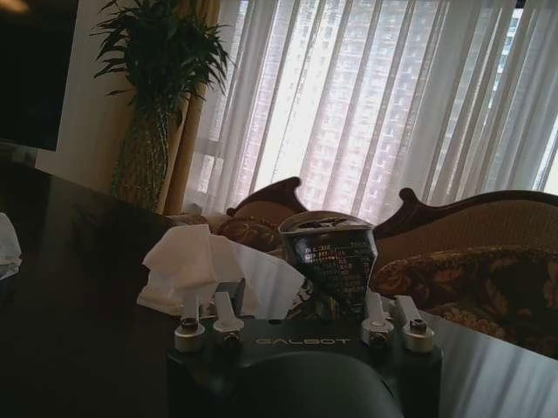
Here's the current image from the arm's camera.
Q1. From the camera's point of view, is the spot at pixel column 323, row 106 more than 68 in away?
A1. Yes

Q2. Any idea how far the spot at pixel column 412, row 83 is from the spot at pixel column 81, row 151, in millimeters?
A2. About 2346 mm

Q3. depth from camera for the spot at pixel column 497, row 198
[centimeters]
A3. About 138.2 cm

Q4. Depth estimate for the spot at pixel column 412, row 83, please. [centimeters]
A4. About 207.8 cm

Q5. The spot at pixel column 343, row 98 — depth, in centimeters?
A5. About 224.5 cm

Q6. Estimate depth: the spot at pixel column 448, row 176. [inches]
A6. About 79.2 in

